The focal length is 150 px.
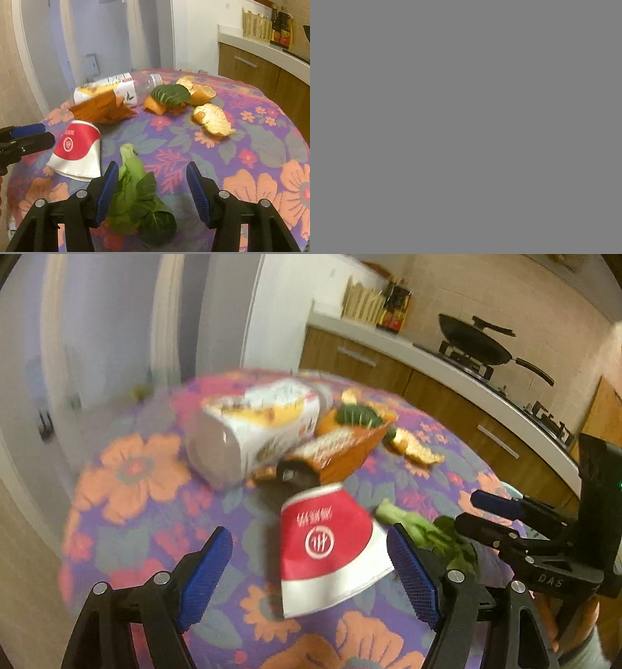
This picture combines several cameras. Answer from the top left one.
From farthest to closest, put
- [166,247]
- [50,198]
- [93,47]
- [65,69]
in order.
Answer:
1. [93,47]
2. [65,69]
3. [50,198]
4. [166,247]

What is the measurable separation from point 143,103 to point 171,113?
5.6 cm

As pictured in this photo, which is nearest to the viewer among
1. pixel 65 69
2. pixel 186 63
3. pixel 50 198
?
pixel 50 198

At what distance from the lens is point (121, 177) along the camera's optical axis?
0.148 metres

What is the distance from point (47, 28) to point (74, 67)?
37.7cm

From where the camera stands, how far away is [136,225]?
10.9cm

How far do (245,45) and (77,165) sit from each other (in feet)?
2.176

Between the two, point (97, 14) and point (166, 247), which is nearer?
point (166, 247)

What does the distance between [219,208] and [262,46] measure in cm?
56.0

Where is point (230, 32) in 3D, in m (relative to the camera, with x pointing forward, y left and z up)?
(0.587, -0.391, 0.484)

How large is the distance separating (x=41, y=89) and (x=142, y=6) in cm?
79.4

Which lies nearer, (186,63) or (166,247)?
(166,247)

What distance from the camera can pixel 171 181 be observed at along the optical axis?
15.8cm

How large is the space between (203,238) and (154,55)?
105.1 cm

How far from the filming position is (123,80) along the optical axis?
0.828 feet

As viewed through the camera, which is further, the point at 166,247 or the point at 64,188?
the point at 64,188

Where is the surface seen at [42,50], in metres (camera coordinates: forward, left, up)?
(0.623, 0.686, 0.471)

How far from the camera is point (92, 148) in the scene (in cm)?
17.3

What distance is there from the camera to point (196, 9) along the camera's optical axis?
1.690 feet

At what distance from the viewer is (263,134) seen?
194 mm

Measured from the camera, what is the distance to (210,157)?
17.8 cm

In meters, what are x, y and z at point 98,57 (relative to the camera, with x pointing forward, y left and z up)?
(1.835, 0.788, 0.966)

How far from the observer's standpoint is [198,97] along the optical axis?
243 millimetres
